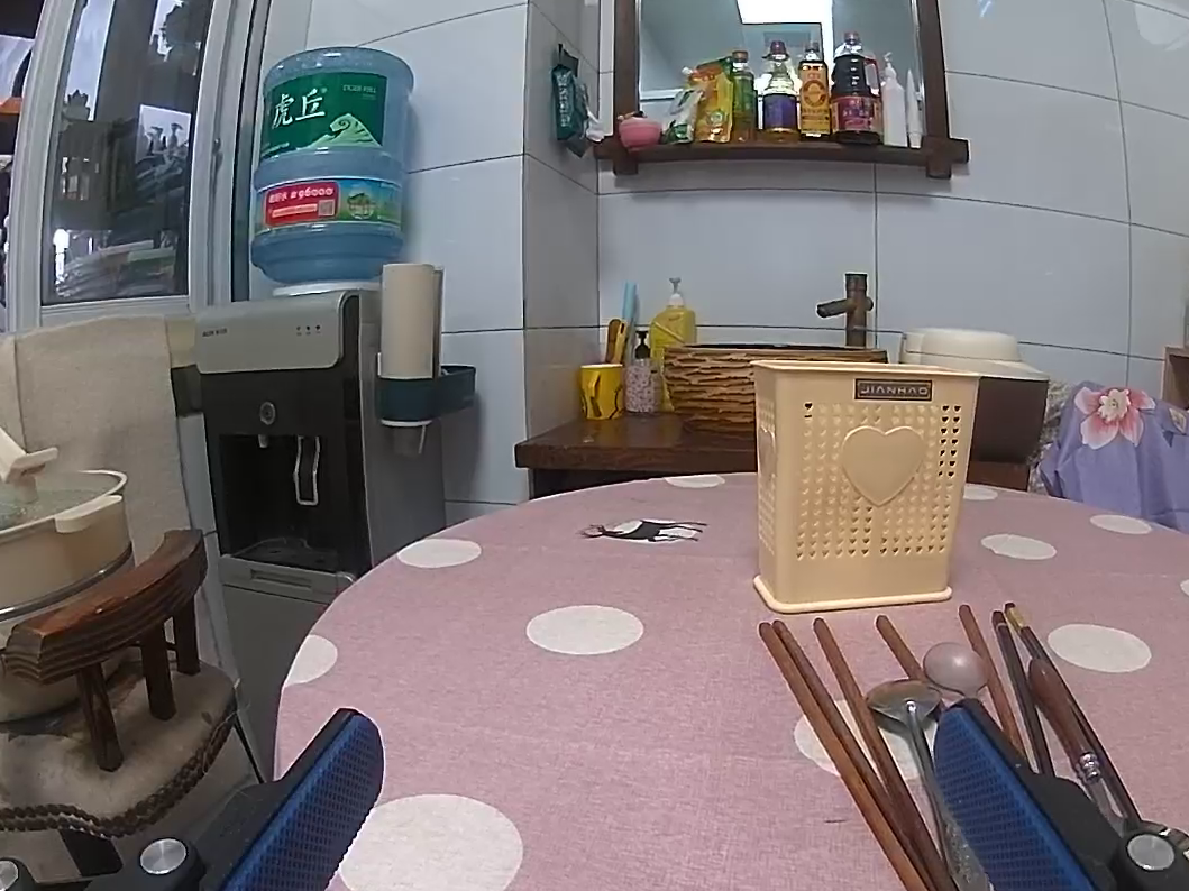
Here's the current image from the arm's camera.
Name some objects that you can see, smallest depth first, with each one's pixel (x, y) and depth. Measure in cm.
1. wooden chair: [131, 607]; 38.9 cm
2. beige plastic utensil holder: [862, 468]; 41.0 cm
3. black water dispenser: [322, 468]; 93.1 cm
4. brown woven basket: [710, 386]; 104.9 cm
5. yellow cup: [601, 386]; 131.1 cm

